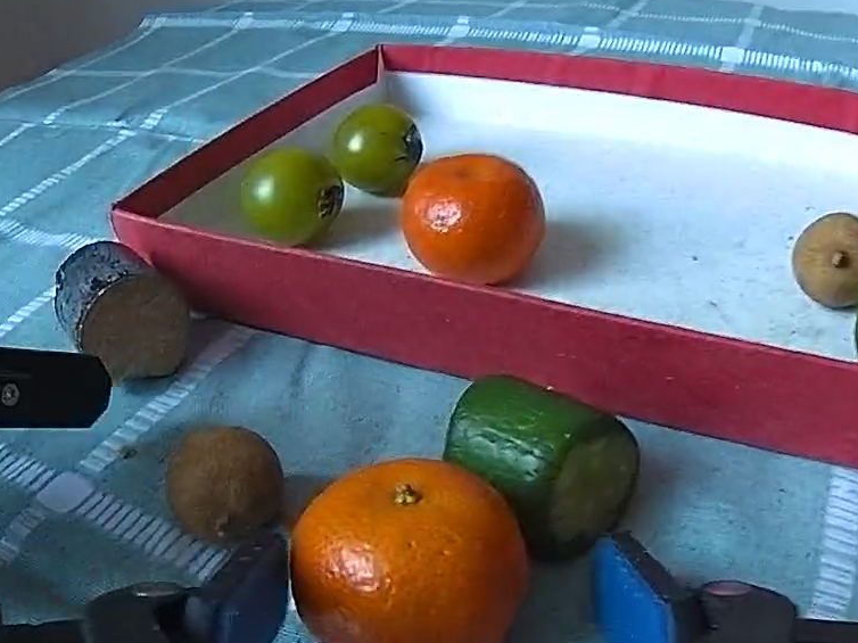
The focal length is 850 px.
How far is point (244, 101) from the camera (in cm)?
44.7
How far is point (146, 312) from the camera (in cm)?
23.3
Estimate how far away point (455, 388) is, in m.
0.229
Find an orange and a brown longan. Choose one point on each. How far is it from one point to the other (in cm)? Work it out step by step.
Orange: at (411, 566), depth ≈ 13.9 cm
Brown longan: at (223, 480), depth ≈ 17.8 cm
Offset across the image ≈ 4.3 cm
Depth offset = 17.8 - 13.9 = 3.9 cm
Total distance = √(offset across the image² + depth offset²) = √(4.3² + 3.9²) = 5.8 cm
